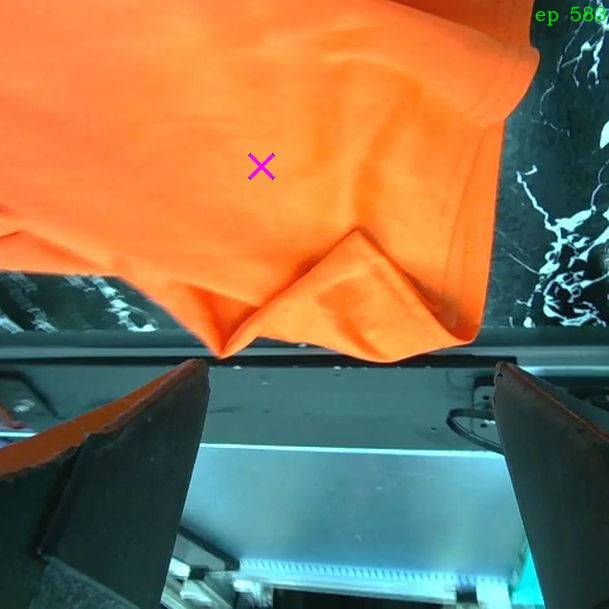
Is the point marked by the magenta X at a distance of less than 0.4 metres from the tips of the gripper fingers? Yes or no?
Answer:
yes
